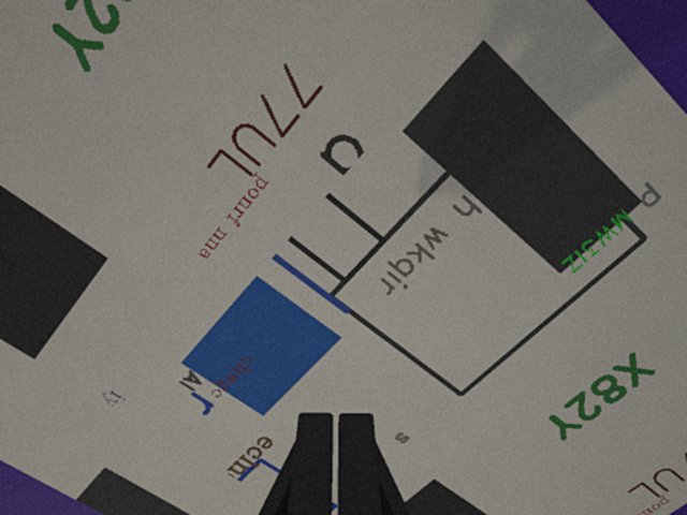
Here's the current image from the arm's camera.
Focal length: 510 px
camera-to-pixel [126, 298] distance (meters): 0.14
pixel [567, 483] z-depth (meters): 0.17
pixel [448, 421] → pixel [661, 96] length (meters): 0.11
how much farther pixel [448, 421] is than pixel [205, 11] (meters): 0.05
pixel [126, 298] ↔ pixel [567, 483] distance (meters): 0.15
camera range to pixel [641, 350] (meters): 0.15
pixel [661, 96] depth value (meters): 0.12
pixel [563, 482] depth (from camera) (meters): 0.17
